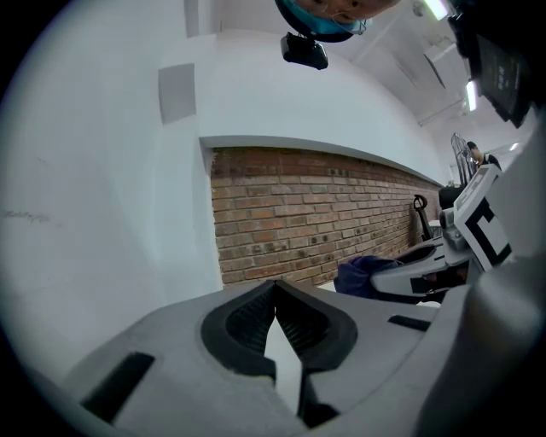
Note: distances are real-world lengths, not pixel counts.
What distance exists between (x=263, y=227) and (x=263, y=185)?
0.708 feet

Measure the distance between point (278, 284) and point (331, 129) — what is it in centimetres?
83.7

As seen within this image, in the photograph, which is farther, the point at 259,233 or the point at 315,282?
the point at 315,282

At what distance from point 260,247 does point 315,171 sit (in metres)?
0.550

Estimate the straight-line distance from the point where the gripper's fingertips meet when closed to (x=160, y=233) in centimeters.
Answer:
43.4

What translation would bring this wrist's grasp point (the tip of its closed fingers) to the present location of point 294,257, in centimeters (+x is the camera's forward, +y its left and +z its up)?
(55.4, -10.8, -15.2)

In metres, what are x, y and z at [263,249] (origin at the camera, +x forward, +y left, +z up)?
(0.625, 0.049, -0.153)

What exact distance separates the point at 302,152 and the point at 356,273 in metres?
0.750

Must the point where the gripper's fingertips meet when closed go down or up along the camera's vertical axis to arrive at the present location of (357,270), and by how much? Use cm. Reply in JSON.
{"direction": "down", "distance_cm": 2.2}

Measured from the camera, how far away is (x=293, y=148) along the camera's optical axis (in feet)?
2.131

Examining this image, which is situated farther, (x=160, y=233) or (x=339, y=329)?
(x=160, y=233)

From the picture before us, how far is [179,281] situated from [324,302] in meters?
0.461

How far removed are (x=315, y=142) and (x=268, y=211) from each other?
1.445ft

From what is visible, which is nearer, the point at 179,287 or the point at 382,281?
the point at 382,281

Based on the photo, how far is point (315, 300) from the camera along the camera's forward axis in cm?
7.1

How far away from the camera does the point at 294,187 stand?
0.693 metres

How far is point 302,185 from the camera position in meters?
0.707

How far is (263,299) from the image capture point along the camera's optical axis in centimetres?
8.5

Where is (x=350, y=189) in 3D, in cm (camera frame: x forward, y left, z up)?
(80.1, -53.5, 20.8)

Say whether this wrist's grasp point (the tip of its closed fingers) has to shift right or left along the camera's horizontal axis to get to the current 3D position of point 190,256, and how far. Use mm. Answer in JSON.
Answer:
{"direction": "left", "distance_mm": 271}

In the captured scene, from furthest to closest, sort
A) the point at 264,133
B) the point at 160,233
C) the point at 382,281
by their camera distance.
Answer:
the point at 264,133 > the point at 160,233 > the point at 382,281

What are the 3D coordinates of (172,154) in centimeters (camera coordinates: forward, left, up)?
(36.0, 35.7, 23.1)

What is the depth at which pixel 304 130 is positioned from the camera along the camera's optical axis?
565 millimetres

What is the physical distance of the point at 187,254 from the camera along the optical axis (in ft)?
1.175

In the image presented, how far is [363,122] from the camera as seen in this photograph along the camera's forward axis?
0.712m

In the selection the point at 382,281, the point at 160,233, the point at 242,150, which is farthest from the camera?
the point at 242,150

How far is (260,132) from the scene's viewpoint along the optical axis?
1.663 feet
